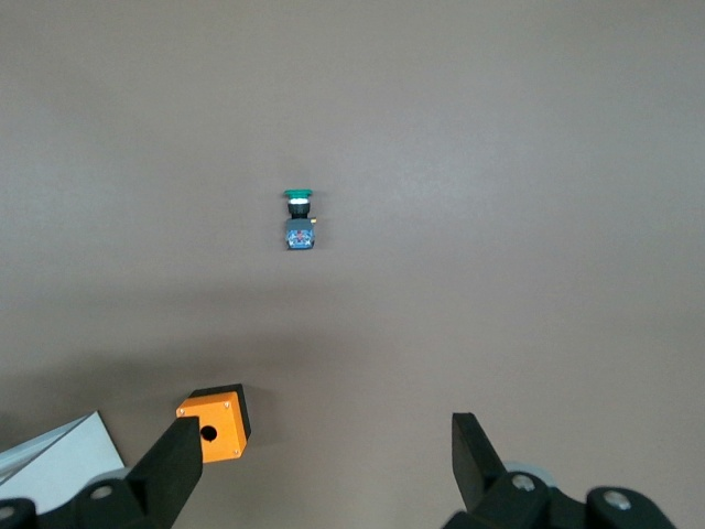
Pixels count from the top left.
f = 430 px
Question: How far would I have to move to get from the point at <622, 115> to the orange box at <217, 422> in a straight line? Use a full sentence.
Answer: A string stretched from the point at <622, 115> to the orange box at <217, 422> would measure 26.7 inches.

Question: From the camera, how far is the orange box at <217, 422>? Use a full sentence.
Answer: In camera coordinates, the orange box at <217, 422> has a depth of 21.6 inches.

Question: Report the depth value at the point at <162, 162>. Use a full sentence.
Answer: The camera's distance to the point at <162, 162> comes out to 22.6 inches.

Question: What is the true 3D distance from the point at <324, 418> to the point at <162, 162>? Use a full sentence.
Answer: Between the point at <324, 418> and the point at <162, 162>, the distance is 16.6 inches.

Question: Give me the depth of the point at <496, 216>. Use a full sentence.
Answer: In camera coordinates, the point at <496, 216> has a depth of 23.1 inches.

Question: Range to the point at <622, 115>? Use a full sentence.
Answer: From where the picture was taken, the point at <622, 115> is about 22.6 inches away.

